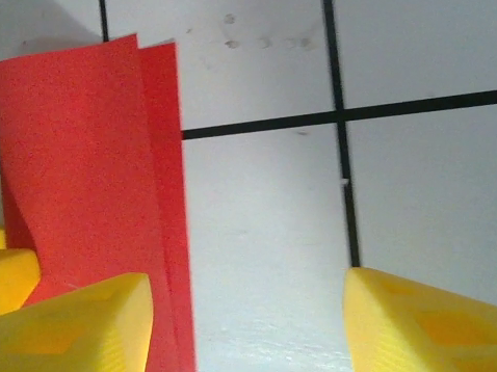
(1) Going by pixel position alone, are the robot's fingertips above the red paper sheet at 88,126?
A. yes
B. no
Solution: B
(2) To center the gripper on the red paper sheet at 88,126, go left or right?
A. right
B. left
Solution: B
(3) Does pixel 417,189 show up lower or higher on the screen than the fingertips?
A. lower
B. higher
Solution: B
